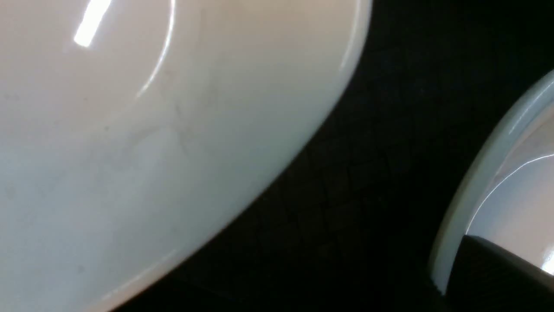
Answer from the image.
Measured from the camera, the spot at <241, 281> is 0.111 meters away.
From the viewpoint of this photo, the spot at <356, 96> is 0.106 meters away.
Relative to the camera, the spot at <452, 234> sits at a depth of 0.092 meters.
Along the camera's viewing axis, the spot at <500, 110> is 0.116 meters out.
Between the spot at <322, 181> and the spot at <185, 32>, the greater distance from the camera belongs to the spot at <322, 181>.
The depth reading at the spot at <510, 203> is 0.114 meters.
